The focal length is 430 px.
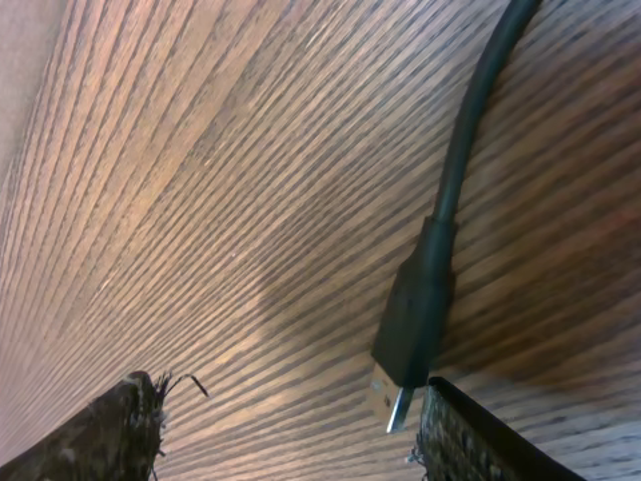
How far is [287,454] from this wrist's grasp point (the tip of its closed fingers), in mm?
68

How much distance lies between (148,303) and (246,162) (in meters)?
0.082

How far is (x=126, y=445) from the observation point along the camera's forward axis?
7.2 cm

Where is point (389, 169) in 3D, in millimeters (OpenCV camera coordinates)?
(16, -17, 104)

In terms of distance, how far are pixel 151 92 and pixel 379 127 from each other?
3.26 inches

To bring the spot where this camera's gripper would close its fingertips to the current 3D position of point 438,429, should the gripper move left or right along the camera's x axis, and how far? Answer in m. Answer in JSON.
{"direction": "right", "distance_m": 0.028}

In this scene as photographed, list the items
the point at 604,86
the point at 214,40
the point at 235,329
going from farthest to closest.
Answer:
the point at 235,329 → the point at 214,40 → the point at 604,86

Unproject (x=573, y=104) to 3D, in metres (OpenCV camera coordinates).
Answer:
(0.046, -0.025, 0.082)

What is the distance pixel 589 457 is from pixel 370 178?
78 millimetres

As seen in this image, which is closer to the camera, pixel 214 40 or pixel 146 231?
pixel 214 40

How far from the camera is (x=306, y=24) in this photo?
0.346 ft

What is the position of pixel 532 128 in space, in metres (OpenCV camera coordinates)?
(0.041, -0.022, 0.086)

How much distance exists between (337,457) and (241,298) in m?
0.059

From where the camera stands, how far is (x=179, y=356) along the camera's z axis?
0.556 ft

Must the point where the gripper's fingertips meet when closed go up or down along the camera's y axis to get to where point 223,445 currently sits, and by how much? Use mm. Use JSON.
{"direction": "down", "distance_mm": 47}

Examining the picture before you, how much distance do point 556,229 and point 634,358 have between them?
0.029m

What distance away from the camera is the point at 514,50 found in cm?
8.4

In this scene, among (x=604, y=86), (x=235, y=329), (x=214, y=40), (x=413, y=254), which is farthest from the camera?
(x=235, y=329)

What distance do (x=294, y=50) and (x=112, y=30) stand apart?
76 millimetres

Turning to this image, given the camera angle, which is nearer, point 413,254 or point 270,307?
point 413,254

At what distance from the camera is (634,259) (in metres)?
0.083

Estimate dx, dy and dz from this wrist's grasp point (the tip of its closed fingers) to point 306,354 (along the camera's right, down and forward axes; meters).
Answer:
(0.001, 0.001, 0.038)

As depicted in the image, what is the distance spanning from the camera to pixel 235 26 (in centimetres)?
11.6

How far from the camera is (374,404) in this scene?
11.7 centimetres

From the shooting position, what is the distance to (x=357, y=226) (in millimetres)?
112

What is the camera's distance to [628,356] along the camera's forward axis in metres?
0.087

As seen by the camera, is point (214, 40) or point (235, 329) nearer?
point (214, 40)
